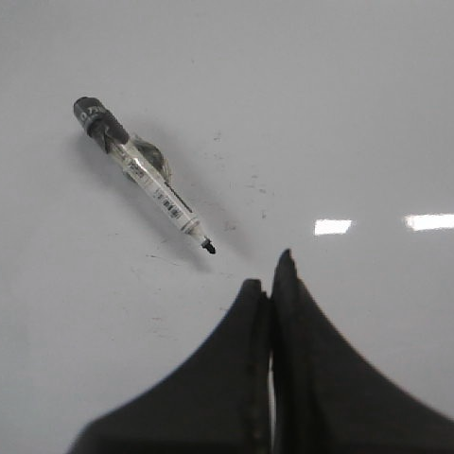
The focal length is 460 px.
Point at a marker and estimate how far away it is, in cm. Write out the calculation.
Location: (140, 160)
Endpoints: (80, 98), (200, 222)
Apparent span = √((200 − 80)² + (222 − 98)²) = 173 px
True span ≈ 11.5 cm
Depth = focal length × true span / apparent span = 460 × 11.5 / 173 = 30.6 cm
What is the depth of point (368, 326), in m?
0.32
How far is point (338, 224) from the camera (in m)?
0.33
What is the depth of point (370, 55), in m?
0.34
